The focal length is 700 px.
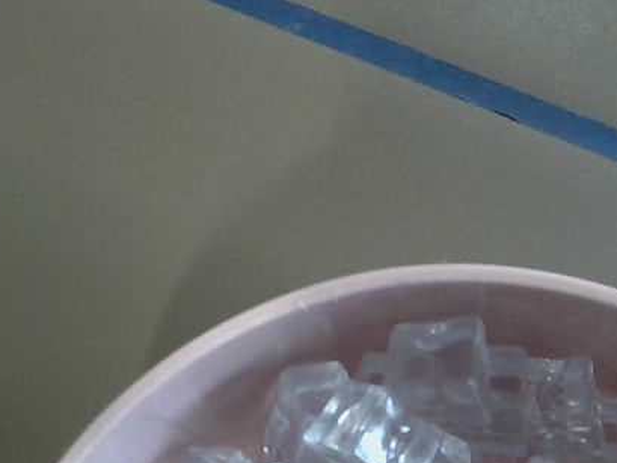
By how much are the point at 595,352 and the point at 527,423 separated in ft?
0.089

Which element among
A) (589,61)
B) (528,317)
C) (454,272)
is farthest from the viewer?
(589,61)

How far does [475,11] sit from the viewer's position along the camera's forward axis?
238mm

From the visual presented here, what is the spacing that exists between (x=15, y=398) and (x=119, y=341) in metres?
0.041

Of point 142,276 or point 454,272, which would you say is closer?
point 454,272

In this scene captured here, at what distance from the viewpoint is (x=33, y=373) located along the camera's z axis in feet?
0.798

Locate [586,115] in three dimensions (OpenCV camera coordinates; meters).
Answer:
(0.093, -0.039, 0.232)

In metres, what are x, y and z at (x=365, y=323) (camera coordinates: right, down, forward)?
(0.015, 0.024, 0.178)

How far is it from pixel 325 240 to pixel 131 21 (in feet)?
0.333

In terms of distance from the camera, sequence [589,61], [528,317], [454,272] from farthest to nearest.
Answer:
[589,61]
[528,317]
[454,272]

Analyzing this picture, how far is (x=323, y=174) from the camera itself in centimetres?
23.9

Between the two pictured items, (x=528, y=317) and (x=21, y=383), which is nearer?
(x=528, y=317)

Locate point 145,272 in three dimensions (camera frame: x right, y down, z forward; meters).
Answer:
(-0.056, 0.014, 0.242)

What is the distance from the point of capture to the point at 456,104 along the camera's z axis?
236mm

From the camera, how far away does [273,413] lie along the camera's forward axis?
0.199 metres

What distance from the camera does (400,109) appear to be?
237 mm

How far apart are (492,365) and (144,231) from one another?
12.6 cm

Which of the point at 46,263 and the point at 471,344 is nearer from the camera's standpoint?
the point at 471,344

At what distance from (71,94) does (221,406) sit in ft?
0.413

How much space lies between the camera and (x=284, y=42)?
24.3cm

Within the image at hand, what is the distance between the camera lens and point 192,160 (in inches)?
9.57

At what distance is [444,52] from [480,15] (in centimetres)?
1.7

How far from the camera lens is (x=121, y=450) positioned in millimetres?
155
